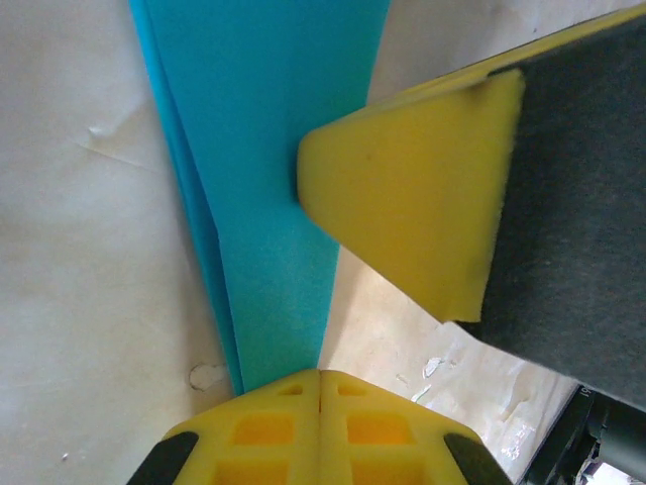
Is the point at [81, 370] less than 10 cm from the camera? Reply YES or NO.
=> YES
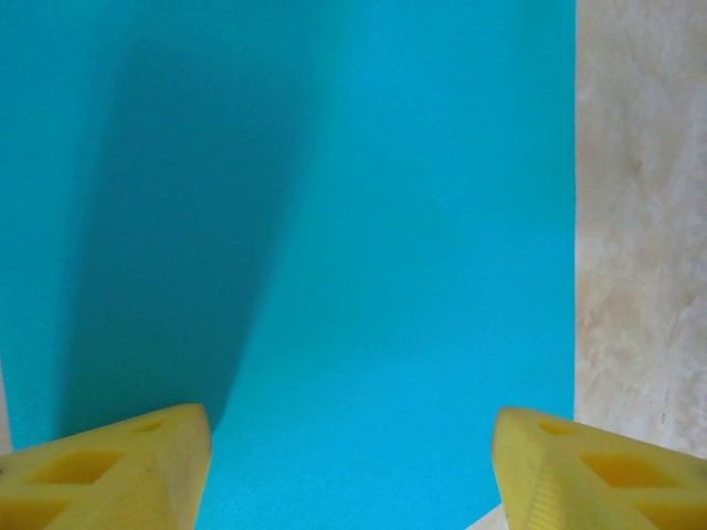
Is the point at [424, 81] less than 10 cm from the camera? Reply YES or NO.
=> NO
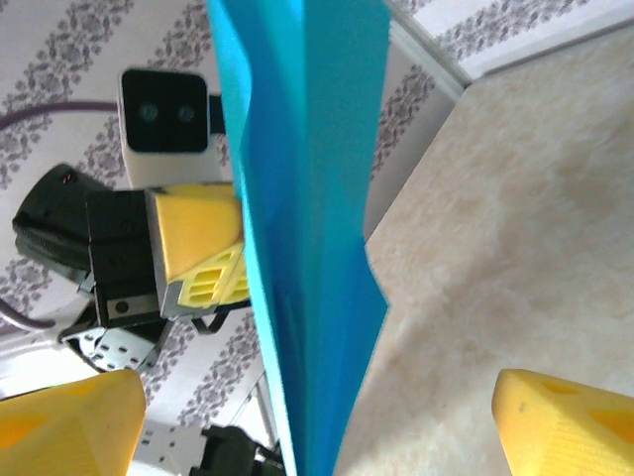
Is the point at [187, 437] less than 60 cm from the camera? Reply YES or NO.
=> YES
